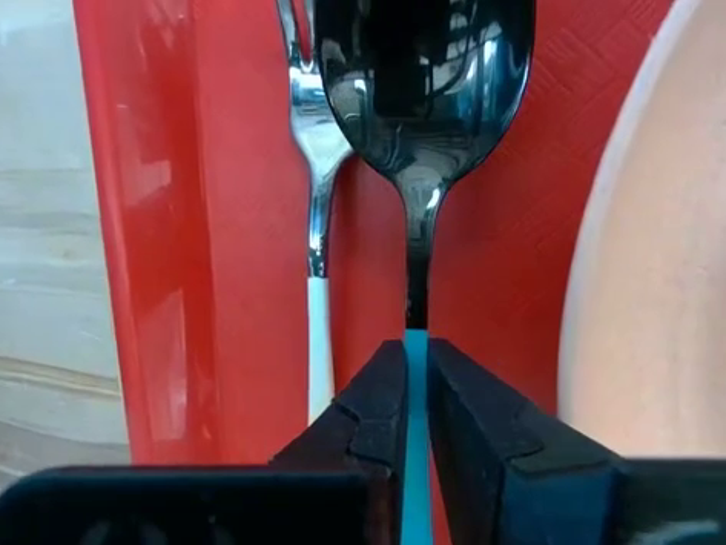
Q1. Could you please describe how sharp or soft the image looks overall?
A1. Slightly soft

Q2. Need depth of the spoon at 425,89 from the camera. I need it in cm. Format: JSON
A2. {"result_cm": 9}

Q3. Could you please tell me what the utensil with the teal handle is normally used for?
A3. Scooping and eating food

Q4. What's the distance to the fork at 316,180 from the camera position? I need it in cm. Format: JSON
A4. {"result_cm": 13}

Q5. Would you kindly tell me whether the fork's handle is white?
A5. Yes, it is white.

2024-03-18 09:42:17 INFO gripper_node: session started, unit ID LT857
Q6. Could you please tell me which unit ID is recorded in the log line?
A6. The unit ID recorded in the log line is LT857.

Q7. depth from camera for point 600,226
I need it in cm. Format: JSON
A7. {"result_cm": 8}

